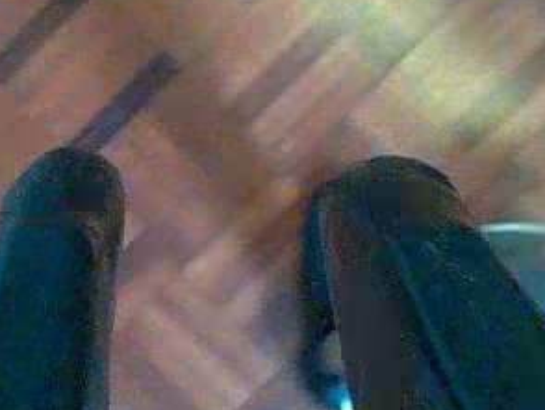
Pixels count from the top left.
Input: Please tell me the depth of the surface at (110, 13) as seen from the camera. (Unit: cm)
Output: Maybe 62.1 centimetres.
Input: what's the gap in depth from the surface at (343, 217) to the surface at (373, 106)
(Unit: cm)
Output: About 55.6 centimetres further away.
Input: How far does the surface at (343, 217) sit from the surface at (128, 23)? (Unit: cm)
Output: Just about 56.7 centimetres.
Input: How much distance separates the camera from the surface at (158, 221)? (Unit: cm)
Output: About 65.5 centimetres from the camera.
